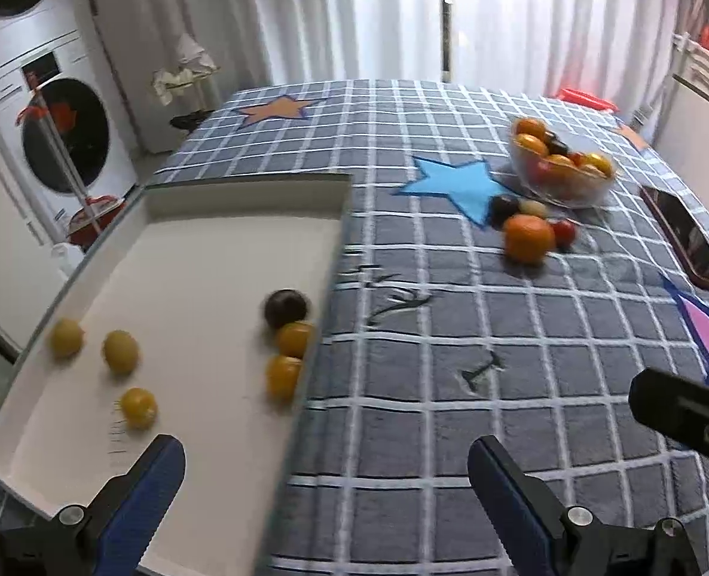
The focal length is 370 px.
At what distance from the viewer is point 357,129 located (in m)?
0.44

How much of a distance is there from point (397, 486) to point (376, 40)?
1.64m

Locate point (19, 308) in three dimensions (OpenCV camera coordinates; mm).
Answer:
(-858, 18, 660)

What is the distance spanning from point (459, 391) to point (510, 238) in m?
0.12

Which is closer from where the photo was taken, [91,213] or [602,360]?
[602,360]

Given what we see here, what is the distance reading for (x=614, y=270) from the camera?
0.25m

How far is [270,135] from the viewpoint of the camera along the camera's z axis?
44.8cm

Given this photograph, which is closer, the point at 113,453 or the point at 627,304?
the point at 113,453

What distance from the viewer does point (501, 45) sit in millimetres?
1257

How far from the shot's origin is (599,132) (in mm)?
480

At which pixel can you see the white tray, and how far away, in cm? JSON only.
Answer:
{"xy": [226, 220], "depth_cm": 31.2}

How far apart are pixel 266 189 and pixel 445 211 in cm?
15.3

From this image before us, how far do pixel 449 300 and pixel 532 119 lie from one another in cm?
24.0

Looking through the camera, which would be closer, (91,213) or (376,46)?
(91,213)

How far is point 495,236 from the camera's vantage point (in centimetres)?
28.3

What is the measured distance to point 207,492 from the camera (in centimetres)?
15.4

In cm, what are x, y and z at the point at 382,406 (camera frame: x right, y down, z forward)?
(1.6, 6.2, 18.8)

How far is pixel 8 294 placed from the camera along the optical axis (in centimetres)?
62.4
